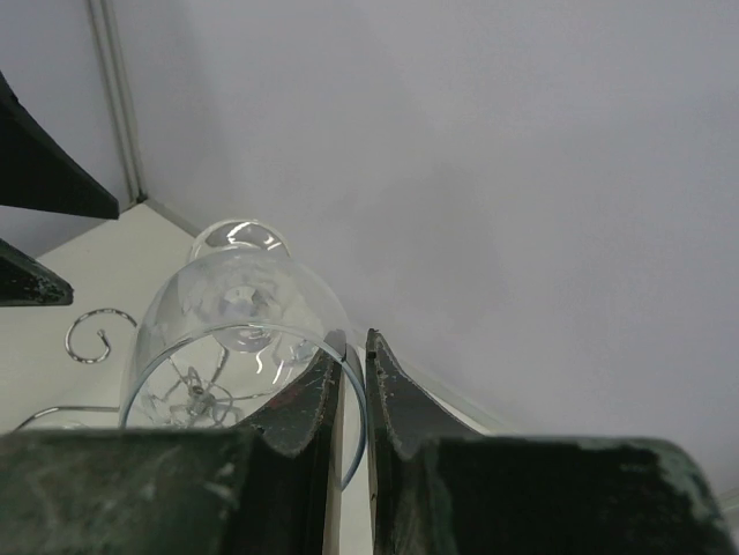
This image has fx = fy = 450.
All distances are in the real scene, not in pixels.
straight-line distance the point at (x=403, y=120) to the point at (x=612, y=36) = 24.7 centimetres
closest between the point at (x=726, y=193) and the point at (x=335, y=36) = the point at (x=726, y=193)
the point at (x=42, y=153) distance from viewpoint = 26.7 centimetres
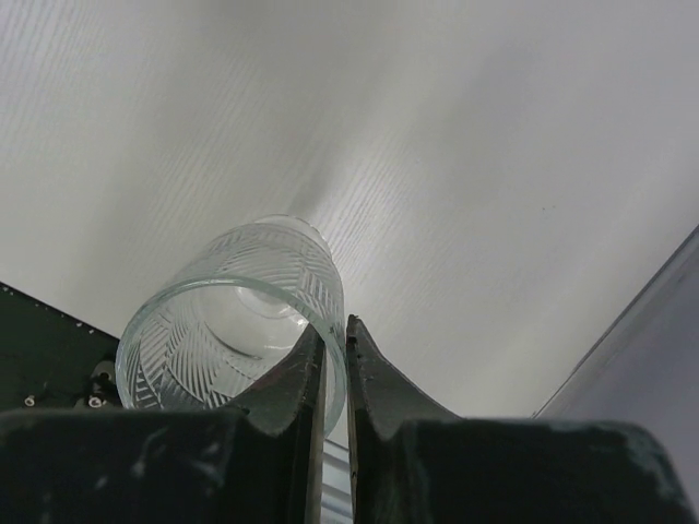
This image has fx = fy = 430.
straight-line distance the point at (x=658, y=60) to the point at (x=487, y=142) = 12.5 centimetres
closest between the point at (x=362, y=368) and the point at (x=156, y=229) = the point at (x=362, y=368)
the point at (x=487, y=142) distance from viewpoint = 29.5 centimetres
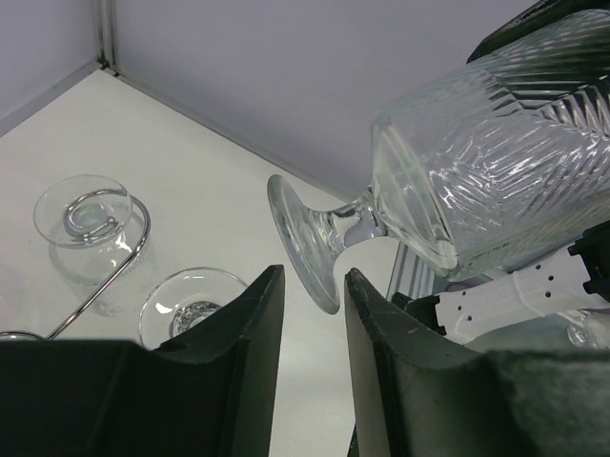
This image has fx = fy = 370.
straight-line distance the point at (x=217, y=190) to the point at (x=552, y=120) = 62.7 centimetres
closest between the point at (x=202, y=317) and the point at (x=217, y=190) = the point at (x=202, y=317)
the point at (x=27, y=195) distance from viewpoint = 55.4 centimetres
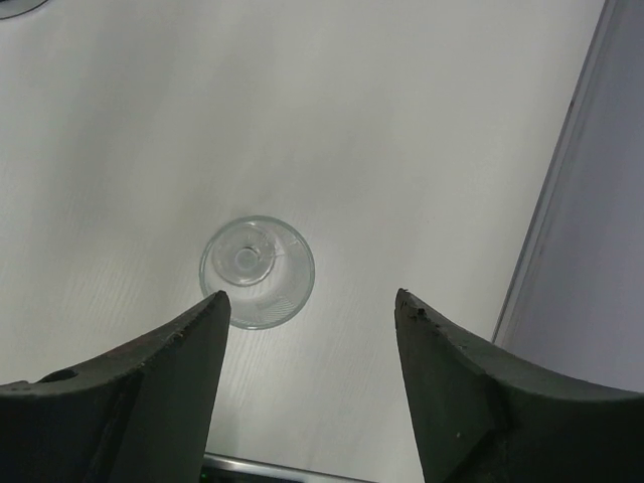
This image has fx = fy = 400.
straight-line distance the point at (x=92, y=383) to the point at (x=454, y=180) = 37.1 centimetres
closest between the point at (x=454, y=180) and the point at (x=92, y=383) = the point at (x=92, y=383)
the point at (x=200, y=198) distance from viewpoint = 32.3 centimetres
